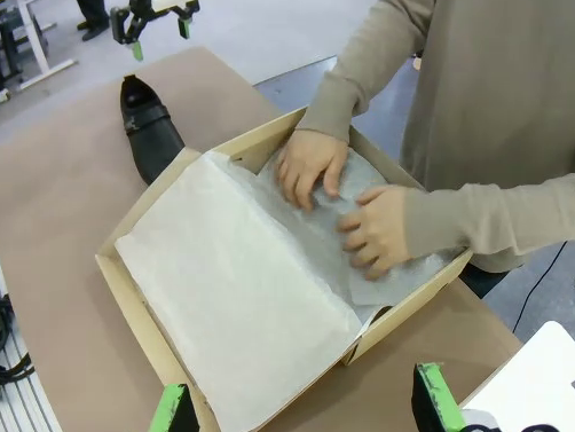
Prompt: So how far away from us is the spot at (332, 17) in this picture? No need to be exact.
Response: 2909 mm.

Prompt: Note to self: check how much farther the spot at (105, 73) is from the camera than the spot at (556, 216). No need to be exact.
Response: 2036 mm.

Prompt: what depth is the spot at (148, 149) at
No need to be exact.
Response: 672 mm.

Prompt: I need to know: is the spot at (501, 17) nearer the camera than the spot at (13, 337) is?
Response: Yes.

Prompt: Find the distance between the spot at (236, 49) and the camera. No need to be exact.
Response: 2580 mm.

